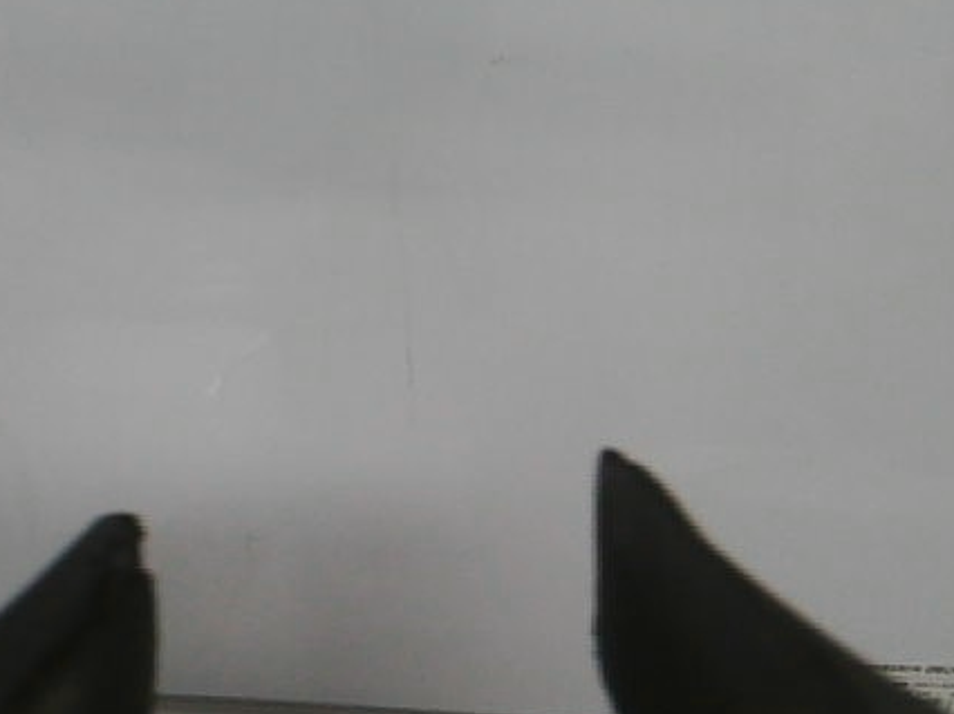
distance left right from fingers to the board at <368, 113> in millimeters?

2 millimeters to the left

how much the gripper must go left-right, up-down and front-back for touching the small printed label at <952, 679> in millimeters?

199 millimeters to the right, then 190 millimeters down, then 215 millimeters forward

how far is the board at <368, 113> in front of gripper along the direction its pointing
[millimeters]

About 190 millimeters

